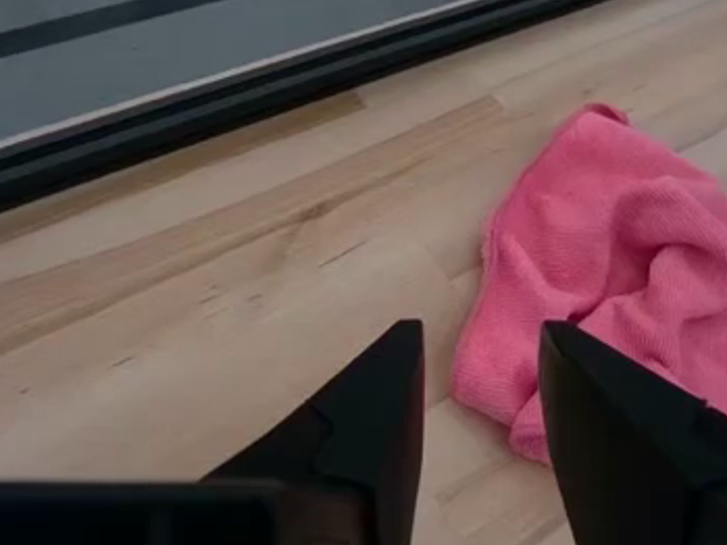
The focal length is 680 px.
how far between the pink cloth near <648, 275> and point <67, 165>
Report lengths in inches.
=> 11.5
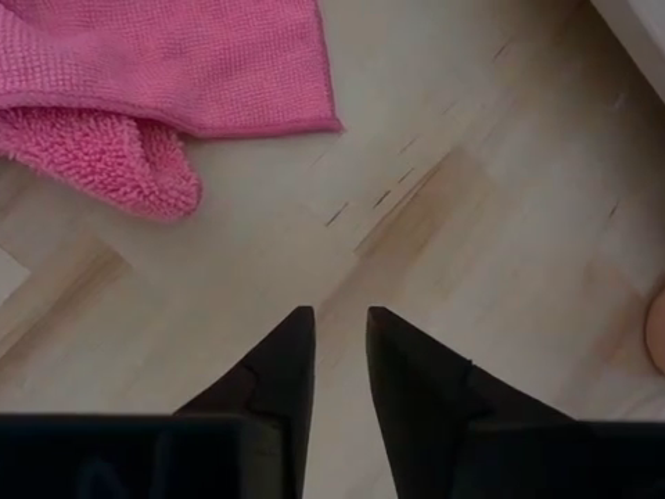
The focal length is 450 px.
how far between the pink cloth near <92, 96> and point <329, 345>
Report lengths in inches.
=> 5.0
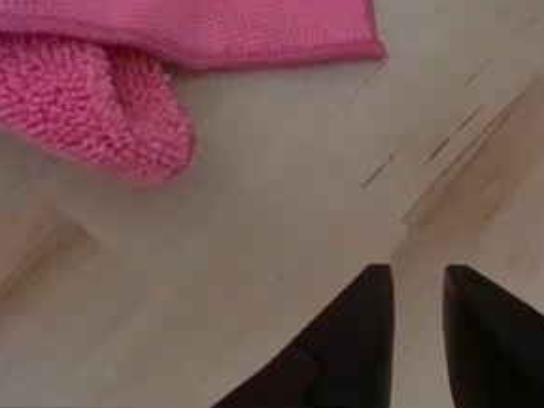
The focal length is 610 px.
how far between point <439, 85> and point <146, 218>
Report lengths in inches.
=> 3.9
